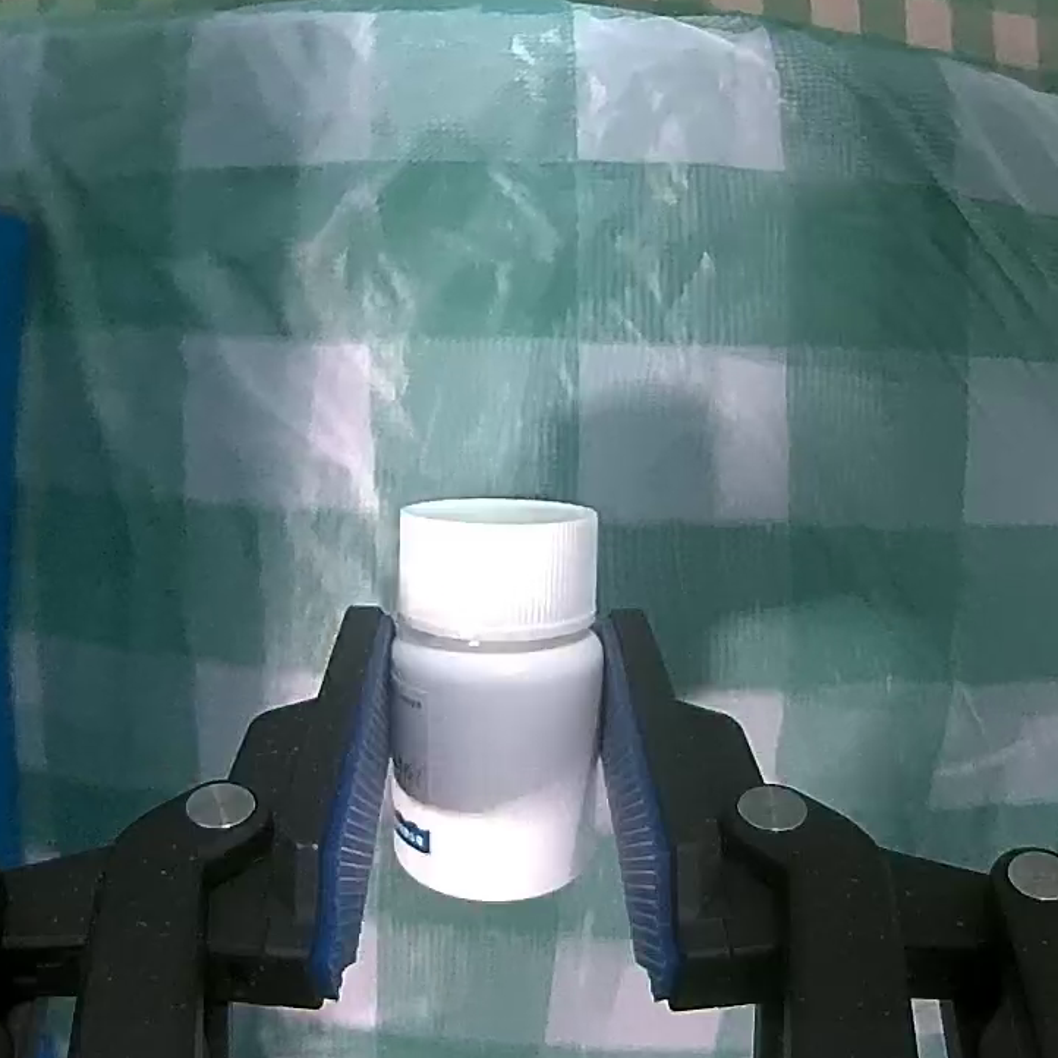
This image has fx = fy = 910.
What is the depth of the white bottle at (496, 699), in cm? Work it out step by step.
True span ~ 2.5 cm
Edge pixels: (391, 699), (598, 699)
Span in pixels = 598 - 391 = 207 px
Distance = focal length * true span / span in pixels = 910 * 2.5 / 207 = 11.0 cm
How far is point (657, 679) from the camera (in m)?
0.10
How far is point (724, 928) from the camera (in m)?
0.07
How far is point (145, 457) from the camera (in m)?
0.15
